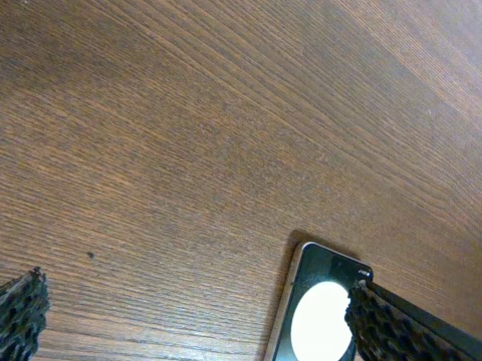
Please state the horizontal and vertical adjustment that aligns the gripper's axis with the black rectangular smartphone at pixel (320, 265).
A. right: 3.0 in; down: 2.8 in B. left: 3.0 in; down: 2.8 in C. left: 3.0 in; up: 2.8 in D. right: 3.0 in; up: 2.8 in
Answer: A
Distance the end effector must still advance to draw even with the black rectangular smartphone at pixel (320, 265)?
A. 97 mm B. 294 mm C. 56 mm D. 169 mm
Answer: A
